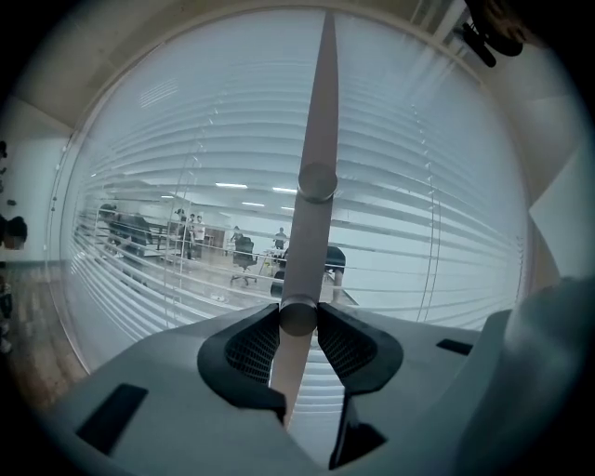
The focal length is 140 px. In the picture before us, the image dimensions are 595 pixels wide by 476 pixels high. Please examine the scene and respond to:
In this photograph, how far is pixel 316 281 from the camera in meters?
0.114

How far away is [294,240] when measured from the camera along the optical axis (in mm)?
114

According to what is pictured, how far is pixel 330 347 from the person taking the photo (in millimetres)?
91

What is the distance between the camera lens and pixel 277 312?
0.327 ft

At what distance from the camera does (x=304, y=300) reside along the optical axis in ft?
0.346

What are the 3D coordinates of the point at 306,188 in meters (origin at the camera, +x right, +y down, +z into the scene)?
(0.007, -0.039, 0.107)

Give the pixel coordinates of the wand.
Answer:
[322,112]

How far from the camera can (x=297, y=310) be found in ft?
0.334

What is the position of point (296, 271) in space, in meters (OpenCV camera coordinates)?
(-0.001, 0.029, 0.115)

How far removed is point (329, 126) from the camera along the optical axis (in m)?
0.112

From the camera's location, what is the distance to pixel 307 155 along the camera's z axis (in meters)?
0.113
